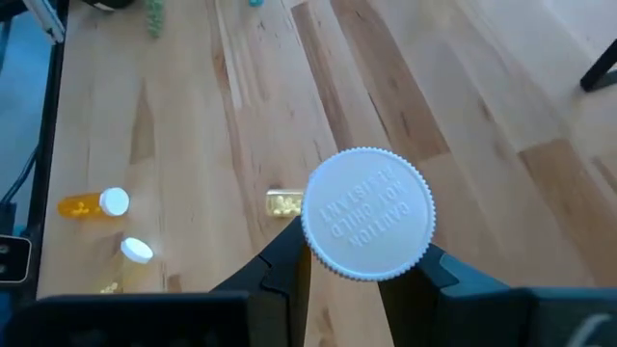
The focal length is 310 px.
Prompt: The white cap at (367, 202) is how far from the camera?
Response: 6.8 centimetres from the camera.

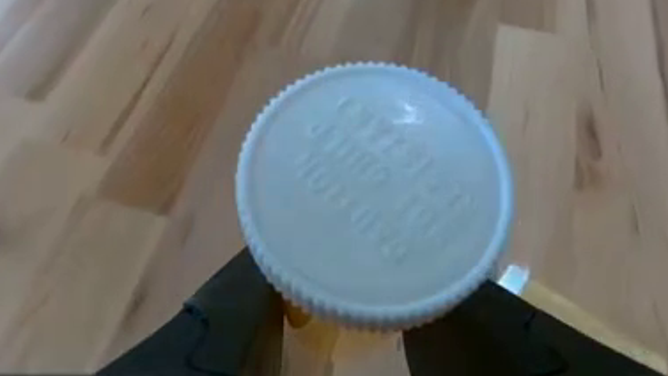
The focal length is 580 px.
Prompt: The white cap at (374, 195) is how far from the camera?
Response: 6.6 centimetres from the camera.

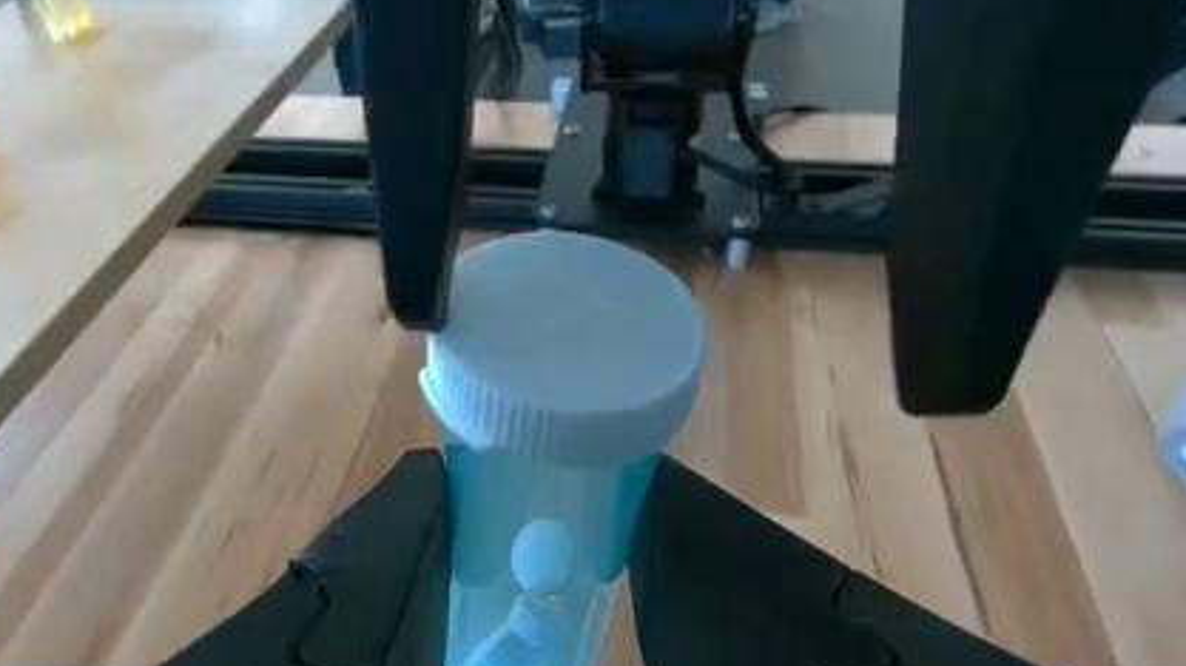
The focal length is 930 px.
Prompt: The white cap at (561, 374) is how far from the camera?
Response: 8.5 centimetres from the camera.

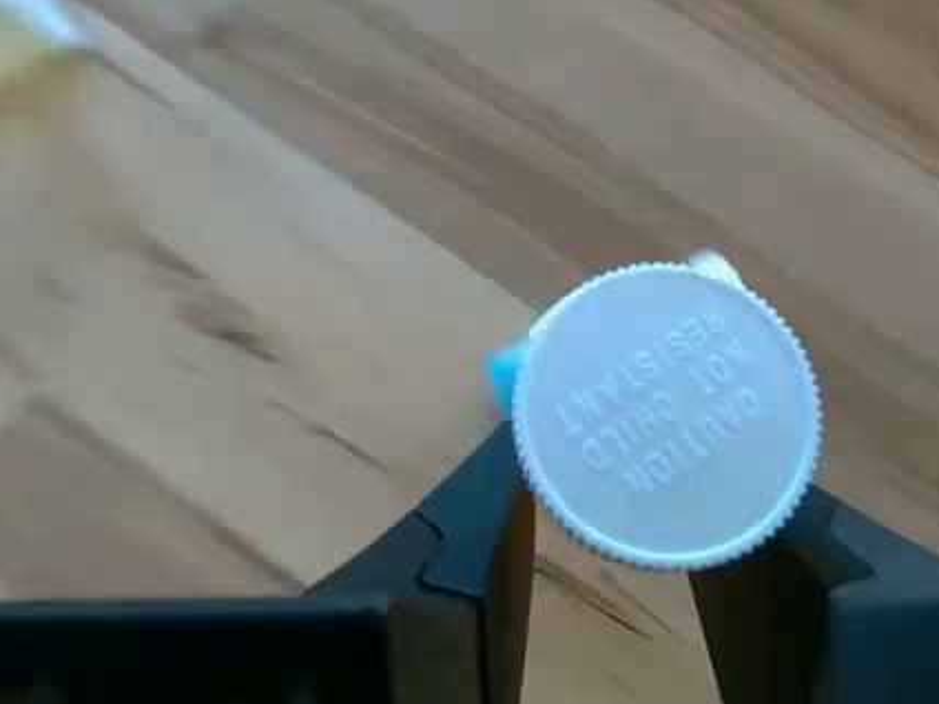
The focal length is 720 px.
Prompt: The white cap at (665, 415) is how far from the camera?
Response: 6.8 centimetres from the camera.

